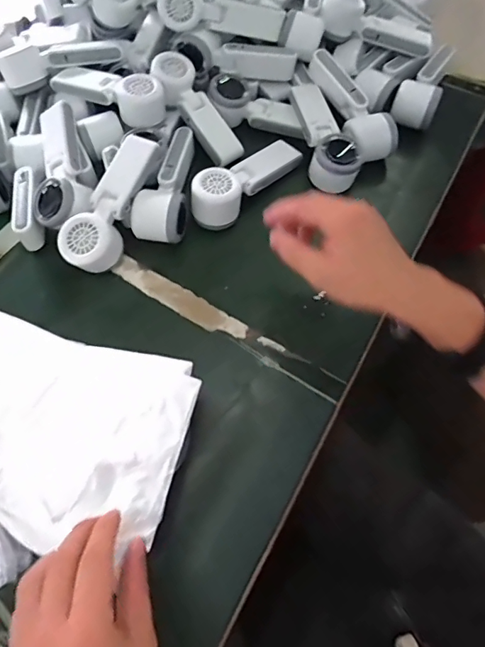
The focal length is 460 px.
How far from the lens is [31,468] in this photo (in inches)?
15.38

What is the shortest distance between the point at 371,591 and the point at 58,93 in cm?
69.7

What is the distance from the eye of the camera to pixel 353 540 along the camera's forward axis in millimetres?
542

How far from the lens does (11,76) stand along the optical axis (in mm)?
560

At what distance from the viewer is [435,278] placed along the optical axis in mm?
379

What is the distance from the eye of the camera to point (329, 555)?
54.4cm

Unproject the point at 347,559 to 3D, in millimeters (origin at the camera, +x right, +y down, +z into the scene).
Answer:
(108, 239, 539)

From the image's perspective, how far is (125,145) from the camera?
49.6 centimetres

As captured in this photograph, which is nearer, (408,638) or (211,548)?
(211,548)

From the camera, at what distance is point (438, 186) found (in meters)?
0.55

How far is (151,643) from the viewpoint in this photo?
311mm

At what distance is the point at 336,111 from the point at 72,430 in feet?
1.66

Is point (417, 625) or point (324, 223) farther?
point (417, 625)

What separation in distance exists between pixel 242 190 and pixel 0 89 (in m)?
0.38

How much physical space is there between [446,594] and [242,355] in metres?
0.30

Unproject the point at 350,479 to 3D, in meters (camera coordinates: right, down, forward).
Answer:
(0.119, 0.165, 0.554)

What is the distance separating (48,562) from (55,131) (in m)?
0.45

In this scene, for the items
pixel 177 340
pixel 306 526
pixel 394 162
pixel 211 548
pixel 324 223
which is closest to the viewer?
pixel 324 223

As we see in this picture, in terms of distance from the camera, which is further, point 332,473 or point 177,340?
point 332,473

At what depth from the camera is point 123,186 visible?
491 millimetres

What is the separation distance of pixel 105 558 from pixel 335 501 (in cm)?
31.4

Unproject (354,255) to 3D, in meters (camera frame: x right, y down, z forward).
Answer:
(0.091, -0.058, 0.370)

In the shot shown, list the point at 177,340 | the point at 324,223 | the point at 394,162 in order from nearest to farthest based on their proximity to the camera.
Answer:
the point at 324,223, the point at 177,340, the point at 394,162
